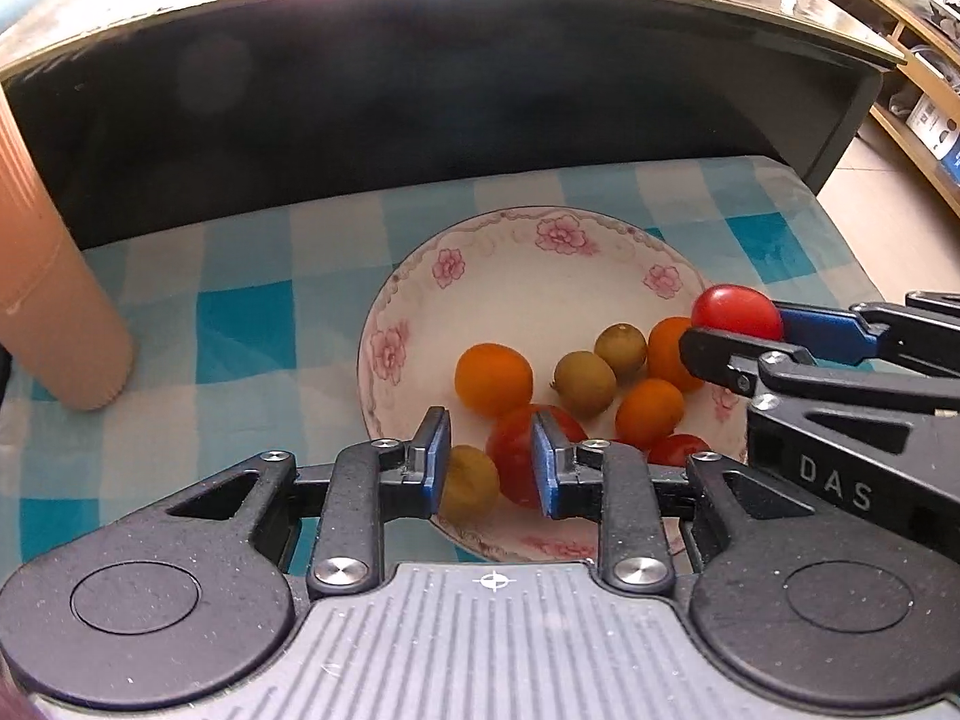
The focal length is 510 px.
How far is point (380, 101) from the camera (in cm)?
24.7
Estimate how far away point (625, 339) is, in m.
0.23
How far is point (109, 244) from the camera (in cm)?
26.1
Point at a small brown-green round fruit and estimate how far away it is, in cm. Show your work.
Location: (583, 383)
Endpoints: (560, 360), (607, 407)
Apparent span = √((607 − 560)² + (407 − 360)²) = 66 px
Actual span ≈ 3.0 cm
Depth = focal length × actual span ÷ apparent span = 510 × 3.0 ÷ 66 = 23.2 cm
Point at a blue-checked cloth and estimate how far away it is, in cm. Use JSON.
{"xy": [244, 312], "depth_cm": 24.9}
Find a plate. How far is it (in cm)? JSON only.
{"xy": [534, 282], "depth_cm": 26.7}
